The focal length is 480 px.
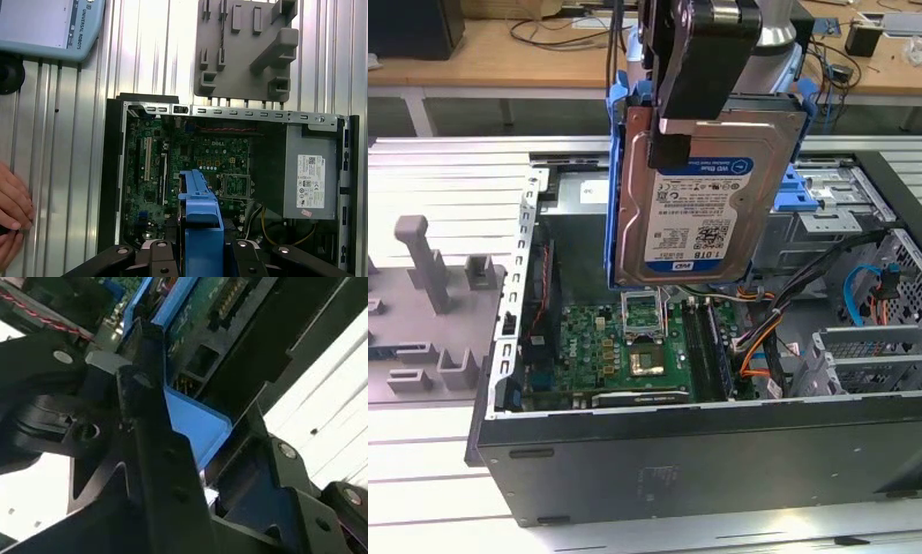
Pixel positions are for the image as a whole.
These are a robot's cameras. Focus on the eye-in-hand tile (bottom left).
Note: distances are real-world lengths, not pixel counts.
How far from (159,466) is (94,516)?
0.049 ft

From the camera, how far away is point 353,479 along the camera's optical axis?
1.959 ft

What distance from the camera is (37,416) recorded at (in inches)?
4.19

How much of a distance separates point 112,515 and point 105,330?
34.8 cm

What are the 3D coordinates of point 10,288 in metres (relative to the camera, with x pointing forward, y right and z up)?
(0.309, -0.116, 0.085)

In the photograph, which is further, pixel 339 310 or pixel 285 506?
pixel 339 310

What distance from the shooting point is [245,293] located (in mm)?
124

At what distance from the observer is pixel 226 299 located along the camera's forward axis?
12.6 cm

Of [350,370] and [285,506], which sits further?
[350,370]

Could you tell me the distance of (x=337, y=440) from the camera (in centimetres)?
56.7

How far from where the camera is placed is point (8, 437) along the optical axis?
0.104 m

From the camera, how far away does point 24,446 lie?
10.7cm

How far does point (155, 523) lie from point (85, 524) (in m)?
0.012

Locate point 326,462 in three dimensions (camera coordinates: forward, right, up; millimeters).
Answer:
(586, 171, -57)

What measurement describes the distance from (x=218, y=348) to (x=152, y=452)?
0.051 meters

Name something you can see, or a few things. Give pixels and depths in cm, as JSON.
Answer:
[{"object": "blue bracket", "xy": [198, 425], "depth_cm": 12.7}]

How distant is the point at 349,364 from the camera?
513mm

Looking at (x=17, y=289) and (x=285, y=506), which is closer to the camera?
(x=285, y=506)
